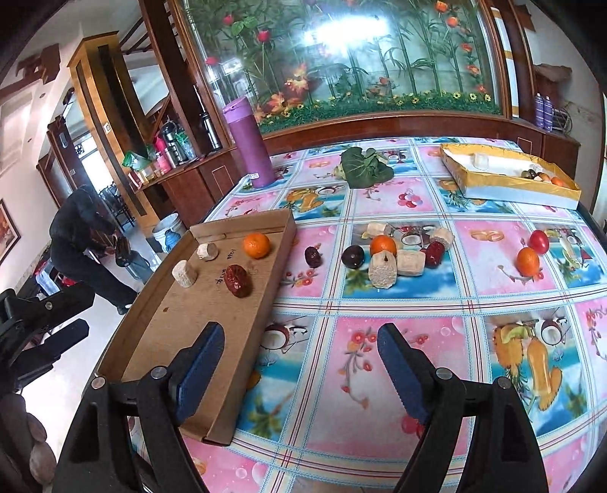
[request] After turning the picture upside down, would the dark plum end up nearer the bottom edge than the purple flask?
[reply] no
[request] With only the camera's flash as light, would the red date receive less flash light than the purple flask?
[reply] no
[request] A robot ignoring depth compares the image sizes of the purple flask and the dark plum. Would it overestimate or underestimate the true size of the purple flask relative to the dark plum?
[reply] underestimate
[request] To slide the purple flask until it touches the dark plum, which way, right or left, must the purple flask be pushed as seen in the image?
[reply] right
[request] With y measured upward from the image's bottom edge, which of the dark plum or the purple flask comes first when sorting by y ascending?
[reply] the dark plum
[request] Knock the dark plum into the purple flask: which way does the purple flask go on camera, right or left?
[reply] left
